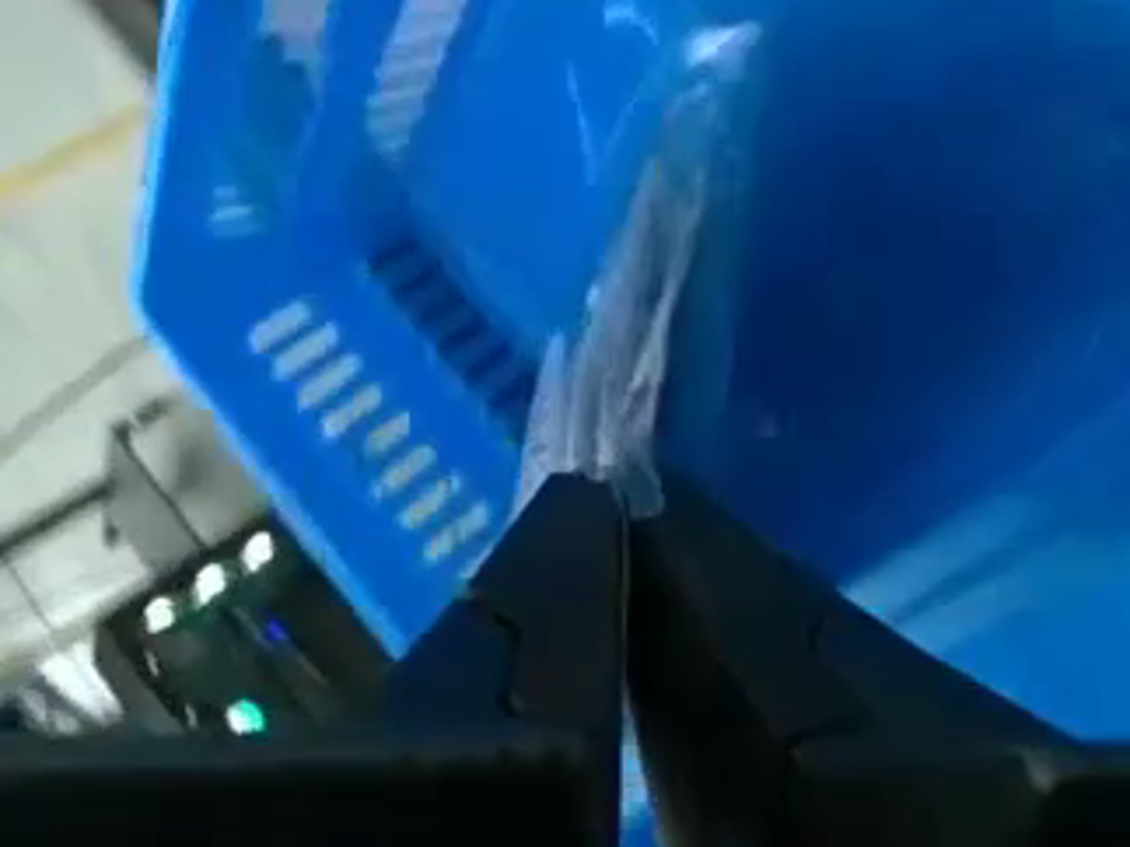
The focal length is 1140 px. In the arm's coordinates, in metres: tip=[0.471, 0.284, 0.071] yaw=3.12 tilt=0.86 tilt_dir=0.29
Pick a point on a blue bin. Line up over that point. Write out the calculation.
Blue bin: at (1019, 180)
Going straight down, the gripper lands at: (935, 269)
Gap right in the picture ≈ 0.008 m
Gap up in the picture ≈ 0.014 m
Picture right, in the arm's axes = (cos(yaw), sin(yaw)) = (cos(3.12), sin(3.12)) = (-1.000, 0.022)
Picture up, in the arm's axes = (-sin(yaw), cos(yaw)) = (-0.022, -1.000)
Move = gap right × picture right + gap up × picture up = 0.008 × (-1.000, 0.022) + 0.014 × (-0.022, -1.000) = (-0.008, -0.014) m
Goal = tip + move = (0.471, 0.284) + (-0.008, -0.014) = (0.463, 0.270) m
Distance to move = √((-0.008)² + (-0.014)²) = 0.016 m
Lined up before the move (within 0.02 m)? 0.016 < 0.02, so yes
